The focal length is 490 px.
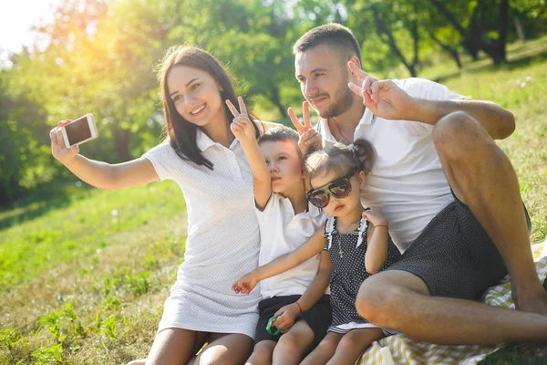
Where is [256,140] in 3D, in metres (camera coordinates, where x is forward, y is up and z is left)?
(3.95, 0.34, 0.14)

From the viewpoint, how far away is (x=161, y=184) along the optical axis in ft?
47.4

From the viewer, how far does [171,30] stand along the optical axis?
1019 inches

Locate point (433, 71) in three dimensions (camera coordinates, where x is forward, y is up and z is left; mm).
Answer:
(39969, 9035, -13050)

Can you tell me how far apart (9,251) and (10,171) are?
1879 centimetres

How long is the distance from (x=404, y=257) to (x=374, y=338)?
562 mm

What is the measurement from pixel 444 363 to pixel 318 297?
1.04 meters

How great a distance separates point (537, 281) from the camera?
2.81 metres

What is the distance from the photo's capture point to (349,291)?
334 centimetres

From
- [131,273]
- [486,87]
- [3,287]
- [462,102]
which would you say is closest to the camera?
[462,102]

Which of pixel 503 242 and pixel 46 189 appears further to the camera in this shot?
pixel 46 189

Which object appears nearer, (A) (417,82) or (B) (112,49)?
(A) (417,82)

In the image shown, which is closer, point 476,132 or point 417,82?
point 476,132

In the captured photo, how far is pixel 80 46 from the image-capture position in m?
27.8

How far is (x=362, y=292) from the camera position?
2.85 meters

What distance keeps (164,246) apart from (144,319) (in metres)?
2.37

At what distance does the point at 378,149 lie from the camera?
3.63 m

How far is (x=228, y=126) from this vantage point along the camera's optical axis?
171 inches

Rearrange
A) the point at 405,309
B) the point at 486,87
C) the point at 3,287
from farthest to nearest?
the point at 486,87, the point at 3,287, the point at 405,309

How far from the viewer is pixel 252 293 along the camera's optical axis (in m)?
3.88

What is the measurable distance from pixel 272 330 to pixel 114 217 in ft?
30.1

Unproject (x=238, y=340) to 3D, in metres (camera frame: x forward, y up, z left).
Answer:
(3.55, -1.14, 0.25)

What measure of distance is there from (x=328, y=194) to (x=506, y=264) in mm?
1194
